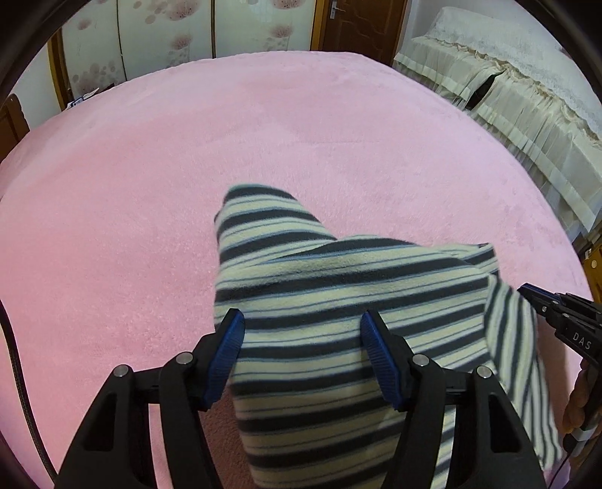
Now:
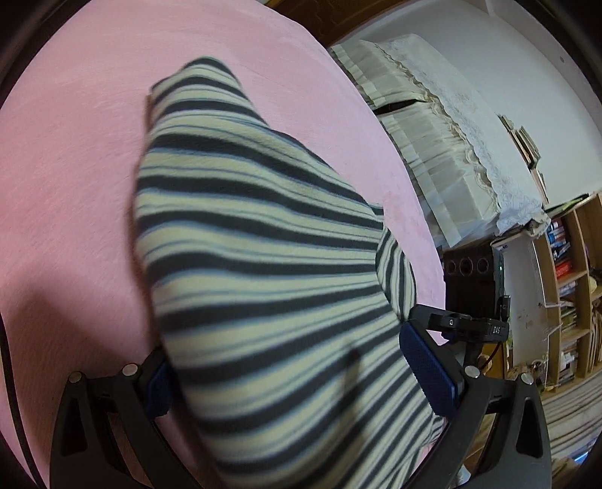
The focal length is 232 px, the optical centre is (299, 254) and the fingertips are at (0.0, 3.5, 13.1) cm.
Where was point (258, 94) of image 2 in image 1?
[324, 170]
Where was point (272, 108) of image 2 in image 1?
[341, 181]
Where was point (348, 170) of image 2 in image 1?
[448, 210]
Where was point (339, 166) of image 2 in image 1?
[436, 211]
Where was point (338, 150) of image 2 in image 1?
[430, 189]
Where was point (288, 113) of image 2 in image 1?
[361, 176]
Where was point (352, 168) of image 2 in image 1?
[453, 202]
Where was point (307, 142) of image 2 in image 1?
[390, 203]
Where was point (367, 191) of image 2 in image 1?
[476, 224]
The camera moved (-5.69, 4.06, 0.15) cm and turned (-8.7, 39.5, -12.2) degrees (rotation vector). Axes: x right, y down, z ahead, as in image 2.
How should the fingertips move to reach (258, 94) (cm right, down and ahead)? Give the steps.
Same point in image 1: (324, 170)
Lens distortion: too large to triangulate
Depth ≈ 22.5 cm
Right of the camera ≈ -4.8 cm
Down from the camera ≈ -19.0 cm
Offset = (right, down, depth) - fingertips = (-4.8, -19.0, 22.5) - (0.0, 3.5, 13.1) = (-4.8, -22.5, 9.4) cm
Is that point where the fingertips would close? no
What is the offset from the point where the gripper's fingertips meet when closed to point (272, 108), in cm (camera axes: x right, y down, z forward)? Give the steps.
Same point in image 1: (341, 181)
Lens distortion: too large to triangulate
Depth ≈ 23.4 cm
Right of the camera ≈ -3.2 cm
Down from the camera ≈ -17.3 cm
Offset = (right, down, depth) - fingertips = (-3.2, -17.3, 23.4) - (0.0, 3.5, 13.1) = (-3.2, -20.8, 10.3) cm
Is that point where the fingertips would close? no
